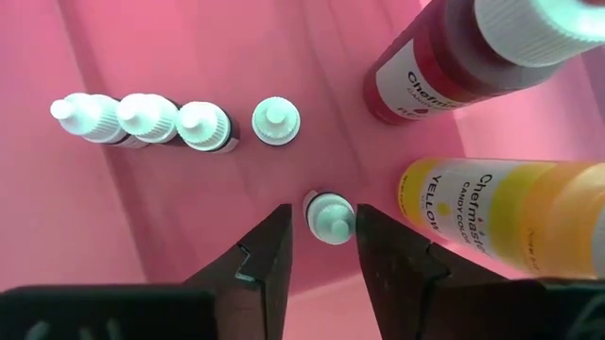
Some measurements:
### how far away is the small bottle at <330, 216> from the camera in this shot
0.102 m

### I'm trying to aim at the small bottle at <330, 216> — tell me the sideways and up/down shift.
Left 0.001 m, then up 0.005 m

